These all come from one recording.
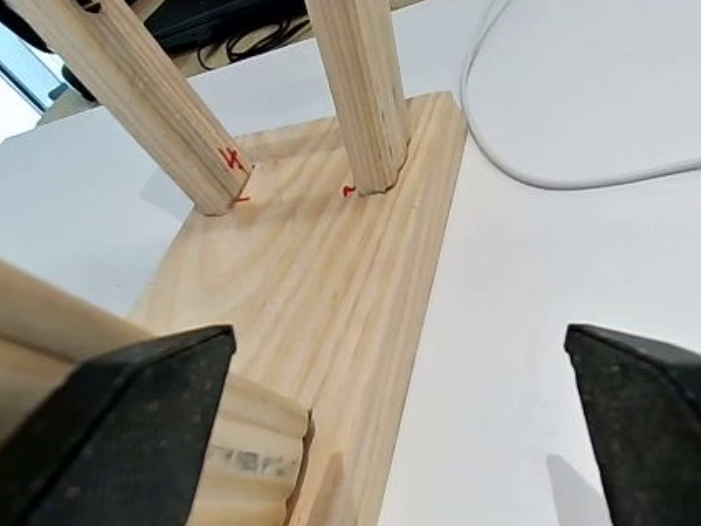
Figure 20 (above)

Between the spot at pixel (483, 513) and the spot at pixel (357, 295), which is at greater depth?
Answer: the spot at pixel (357, 295)
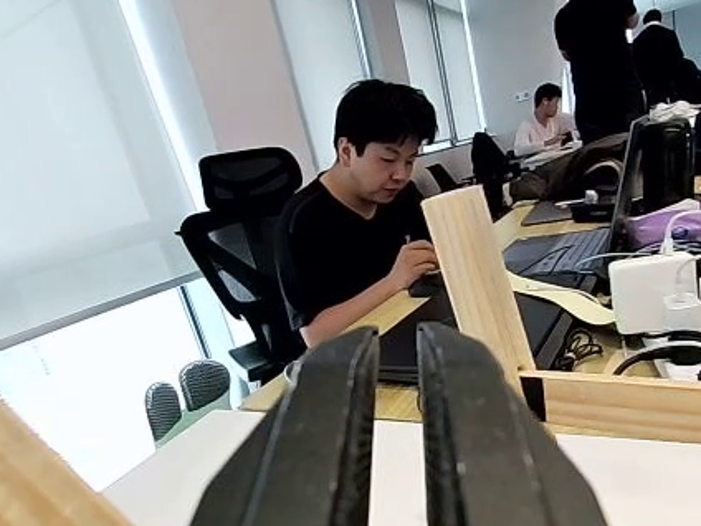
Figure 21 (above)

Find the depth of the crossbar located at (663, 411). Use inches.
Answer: 7.7 in
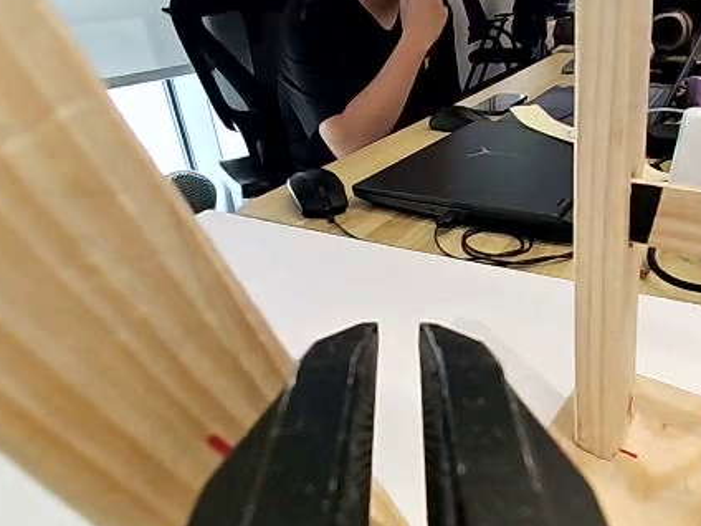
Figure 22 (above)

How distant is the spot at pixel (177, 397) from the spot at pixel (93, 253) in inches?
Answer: 1.0 in
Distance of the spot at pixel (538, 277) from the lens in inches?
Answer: 14.3 in
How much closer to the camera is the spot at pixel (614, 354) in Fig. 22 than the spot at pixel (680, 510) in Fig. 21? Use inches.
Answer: 3.8 in
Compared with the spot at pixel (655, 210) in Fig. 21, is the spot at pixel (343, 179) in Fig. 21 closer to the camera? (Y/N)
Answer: N
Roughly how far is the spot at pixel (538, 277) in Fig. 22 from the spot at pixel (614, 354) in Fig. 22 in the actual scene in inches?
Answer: 6.8 in
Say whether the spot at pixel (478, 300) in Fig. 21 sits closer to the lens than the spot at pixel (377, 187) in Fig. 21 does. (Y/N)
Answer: Y
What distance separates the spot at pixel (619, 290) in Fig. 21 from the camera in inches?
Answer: 20.4 in
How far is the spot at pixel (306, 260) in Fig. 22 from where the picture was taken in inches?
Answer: 17.0 in
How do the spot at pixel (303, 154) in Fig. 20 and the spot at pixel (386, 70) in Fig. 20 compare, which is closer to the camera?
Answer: the spot at pixel (386, 70) in Fig. 20
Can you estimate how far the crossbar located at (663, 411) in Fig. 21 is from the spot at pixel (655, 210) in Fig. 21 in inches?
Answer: 34.9 in
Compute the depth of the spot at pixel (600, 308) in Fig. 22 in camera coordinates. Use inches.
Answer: 7.5 in
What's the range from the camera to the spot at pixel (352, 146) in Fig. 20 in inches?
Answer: 8.6 in
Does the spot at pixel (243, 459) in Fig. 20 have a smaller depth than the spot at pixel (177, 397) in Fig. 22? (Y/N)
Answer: N
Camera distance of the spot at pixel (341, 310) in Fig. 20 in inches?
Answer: 7.5 in
